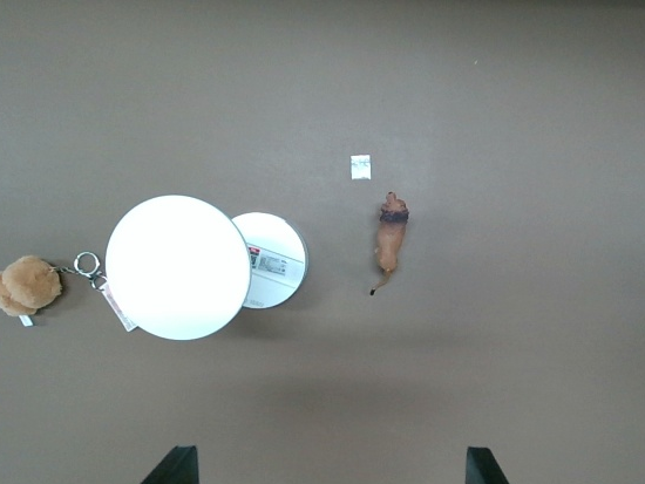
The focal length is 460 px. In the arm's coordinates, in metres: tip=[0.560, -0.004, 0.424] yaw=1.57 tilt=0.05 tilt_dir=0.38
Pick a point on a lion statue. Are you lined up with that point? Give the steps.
Lion statue: pixel (389, 242)
Where the gripper would land: (348, 289)
Error right in the image ≈ 0.051 m
Error up in the image ≈ 0.062 m
Image right, in the arm's axes = (cos(yaw), sin(yaw)) = (cos(1.57), sin(1.57)) = (0.001, 1.000)
Image up, in the arm's axes = (-sin(yaw), cos(yaw)) = (-1.000, 0.001)
Move = error right · image right + error up · image up = 0.051 · (0.001, 1.000) + 0.062 · (-1.000, 0.001) = (-0.062, 0.051) m
New position = tip + move = (0.560, -0.004) + (-0.062, 0.051) = (0.498, 0.047) m
Distance to move = √((-0.062)² + 0.051²) = 0.080 m
Lined up (within 0.02 m)? 0.080 ≥ 0.02, so no
